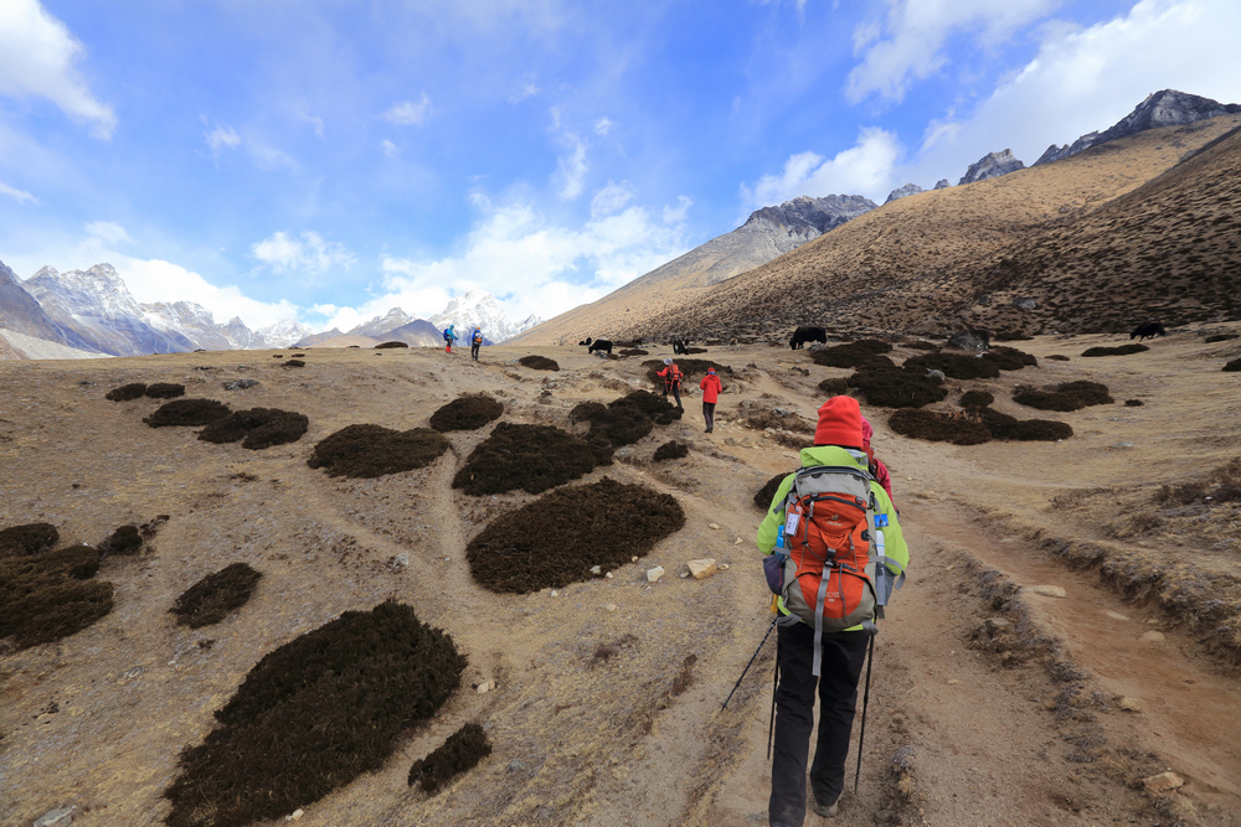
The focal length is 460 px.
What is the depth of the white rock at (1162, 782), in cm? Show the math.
Opposite edges: (1143, 787), (1182, 777)
Actual size: about 28.5 cm
Size in pixels = sqrt((1182 - 1143)^2 + (787 - 777)^2) = 40 px
Distance = focal length * actual size / size in pixels = 460 * 28.5 / 40 = 327.8 cm
